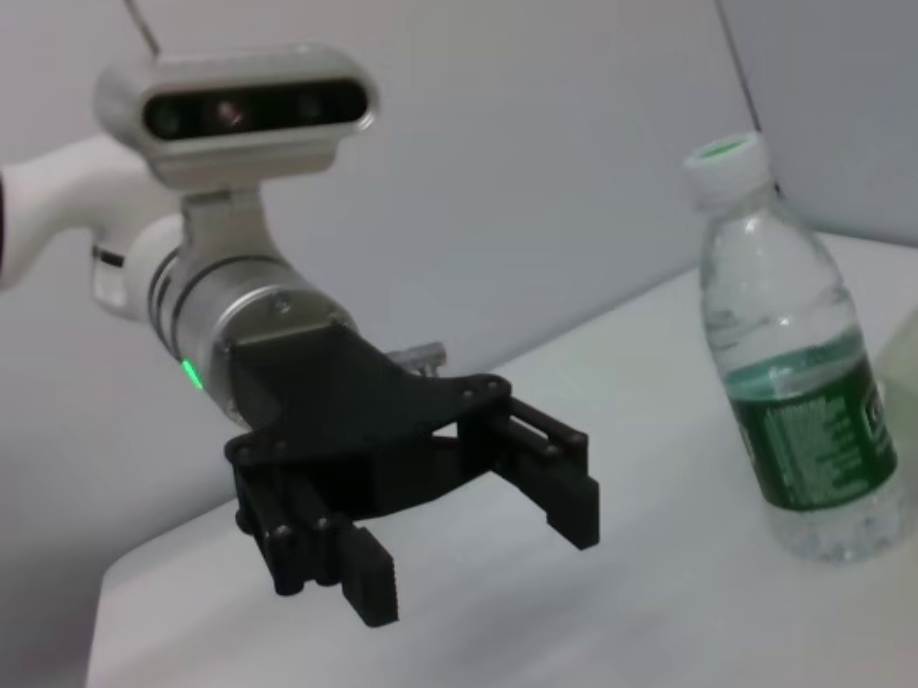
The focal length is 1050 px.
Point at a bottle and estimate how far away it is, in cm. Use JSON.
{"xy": [786, 341], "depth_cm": 40.9}
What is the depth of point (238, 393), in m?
0.346
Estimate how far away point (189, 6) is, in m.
0.720
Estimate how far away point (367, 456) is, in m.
0.293
